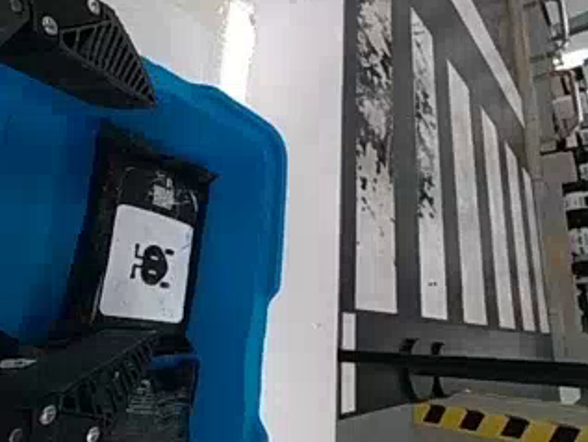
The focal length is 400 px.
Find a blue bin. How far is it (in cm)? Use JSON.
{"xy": [32, 127], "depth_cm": 22.8}
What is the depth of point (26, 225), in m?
0.220
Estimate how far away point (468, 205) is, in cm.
331.2
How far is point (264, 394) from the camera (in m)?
0.349
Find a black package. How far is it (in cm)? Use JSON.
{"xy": [140, 242], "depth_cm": 24.8}
